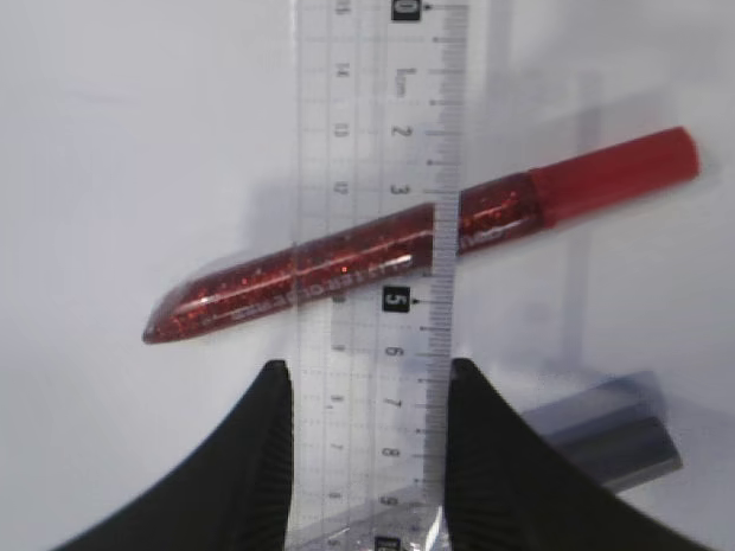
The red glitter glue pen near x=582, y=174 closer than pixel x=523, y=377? Yes.
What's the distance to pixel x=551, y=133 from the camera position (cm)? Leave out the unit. 13.2
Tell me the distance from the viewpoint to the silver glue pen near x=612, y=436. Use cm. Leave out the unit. 14.0
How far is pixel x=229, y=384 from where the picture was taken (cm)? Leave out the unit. 15.9
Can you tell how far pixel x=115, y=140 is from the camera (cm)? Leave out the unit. 14.8
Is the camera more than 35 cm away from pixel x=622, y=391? No.
